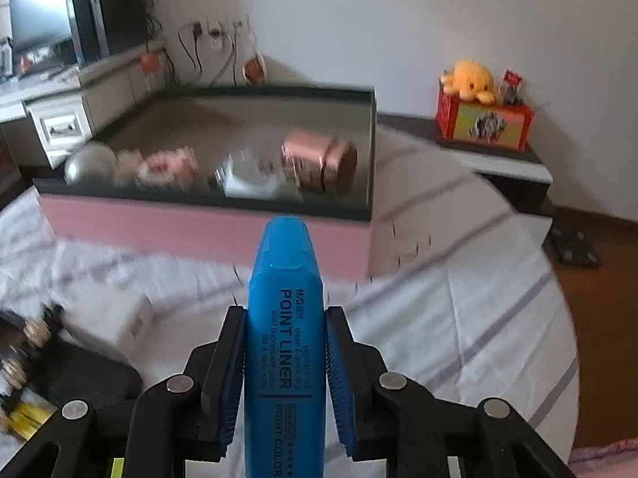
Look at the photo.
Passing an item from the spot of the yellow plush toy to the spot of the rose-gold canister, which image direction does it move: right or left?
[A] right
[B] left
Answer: B
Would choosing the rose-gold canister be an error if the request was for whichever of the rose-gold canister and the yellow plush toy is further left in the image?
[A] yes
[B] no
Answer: B
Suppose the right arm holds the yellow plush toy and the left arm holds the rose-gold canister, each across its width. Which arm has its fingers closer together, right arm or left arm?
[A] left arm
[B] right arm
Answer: A
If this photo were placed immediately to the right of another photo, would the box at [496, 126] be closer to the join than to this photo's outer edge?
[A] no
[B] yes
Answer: A
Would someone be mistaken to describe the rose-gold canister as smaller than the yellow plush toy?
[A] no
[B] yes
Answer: A
